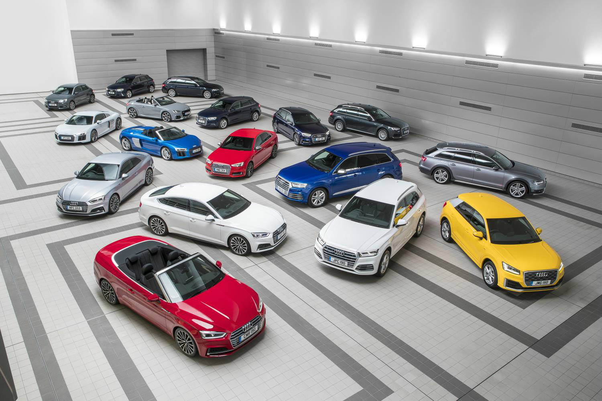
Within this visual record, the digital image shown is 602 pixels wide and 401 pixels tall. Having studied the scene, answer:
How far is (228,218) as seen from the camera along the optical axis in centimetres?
1104

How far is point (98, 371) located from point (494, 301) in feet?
26.9

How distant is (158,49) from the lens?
3178 centimetres

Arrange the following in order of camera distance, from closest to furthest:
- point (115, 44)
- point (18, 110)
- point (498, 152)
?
1. point (498, 152)
2. point (18, 110)
3. point (115, 44)

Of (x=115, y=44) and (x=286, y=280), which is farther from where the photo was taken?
(x=115, y=44)

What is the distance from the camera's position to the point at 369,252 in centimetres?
983

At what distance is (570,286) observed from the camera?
33.3 ft

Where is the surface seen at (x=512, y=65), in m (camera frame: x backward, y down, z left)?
(-17.02, -5.34, -8.39)

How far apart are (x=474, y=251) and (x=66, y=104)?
23.3 m

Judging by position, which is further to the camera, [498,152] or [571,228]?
[498,152]

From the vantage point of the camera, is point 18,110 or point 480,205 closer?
point 480,205

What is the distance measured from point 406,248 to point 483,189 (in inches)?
220

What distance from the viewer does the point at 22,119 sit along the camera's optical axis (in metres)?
22.7

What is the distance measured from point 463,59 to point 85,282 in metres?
16.9

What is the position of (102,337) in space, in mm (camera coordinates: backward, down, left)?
(-8281, 2636, 3820)

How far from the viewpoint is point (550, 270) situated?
9414 mm

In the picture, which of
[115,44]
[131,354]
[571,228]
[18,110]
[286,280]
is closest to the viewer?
[131,354]

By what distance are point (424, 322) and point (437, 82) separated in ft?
46.3

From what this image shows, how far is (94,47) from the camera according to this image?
29250 mm

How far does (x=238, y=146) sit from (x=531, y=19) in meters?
11.8

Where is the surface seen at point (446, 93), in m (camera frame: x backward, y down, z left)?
(-19.69, -4.92, -6.67)

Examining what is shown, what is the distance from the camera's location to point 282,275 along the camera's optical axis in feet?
34.0

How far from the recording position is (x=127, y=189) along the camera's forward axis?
13.8 meters
